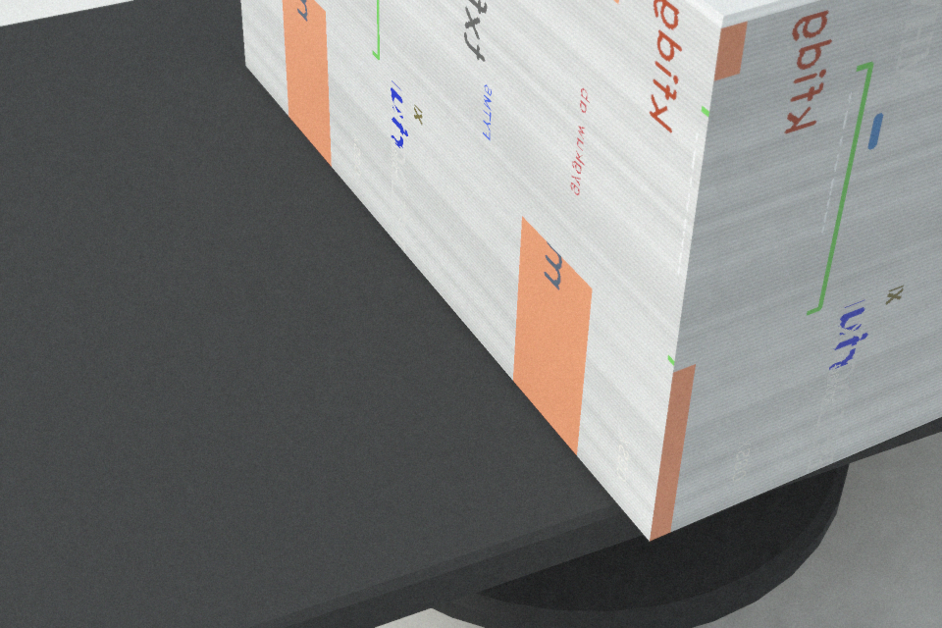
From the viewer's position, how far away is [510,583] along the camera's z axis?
289mm

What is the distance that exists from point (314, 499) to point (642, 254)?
0.190ft

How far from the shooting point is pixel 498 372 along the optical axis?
238 millimetres

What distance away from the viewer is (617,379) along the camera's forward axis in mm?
206

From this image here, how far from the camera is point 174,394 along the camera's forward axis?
0.232m

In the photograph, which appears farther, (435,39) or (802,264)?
(435,39)

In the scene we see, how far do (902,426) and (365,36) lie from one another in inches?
3.80

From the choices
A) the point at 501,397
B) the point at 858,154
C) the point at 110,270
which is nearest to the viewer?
the point at 858,154

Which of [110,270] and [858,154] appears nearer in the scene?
[858,154]

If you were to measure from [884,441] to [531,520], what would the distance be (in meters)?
0.056

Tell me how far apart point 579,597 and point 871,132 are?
0.414 ft

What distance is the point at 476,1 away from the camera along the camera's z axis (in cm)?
20.9

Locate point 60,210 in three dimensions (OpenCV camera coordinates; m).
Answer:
(-0.067, -0.017, 0.265)

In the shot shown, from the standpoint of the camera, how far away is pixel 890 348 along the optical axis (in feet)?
0.702

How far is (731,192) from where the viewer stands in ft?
0.587

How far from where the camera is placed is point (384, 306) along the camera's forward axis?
24.8 cm

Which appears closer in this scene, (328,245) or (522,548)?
(522,548)

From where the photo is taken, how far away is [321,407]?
0.231 metres

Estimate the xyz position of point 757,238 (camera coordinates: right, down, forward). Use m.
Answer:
(0.033, -0.009, 0.186)

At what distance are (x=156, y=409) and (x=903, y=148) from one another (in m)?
0.108

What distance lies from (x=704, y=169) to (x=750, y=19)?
0.018 metres

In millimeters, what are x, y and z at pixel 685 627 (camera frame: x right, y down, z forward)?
(38, 55, 289)

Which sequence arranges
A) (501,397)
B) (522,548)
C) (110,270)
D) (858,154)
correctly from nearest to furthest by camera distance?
(858,154) < (522,548) < (501,397) < (110,270)
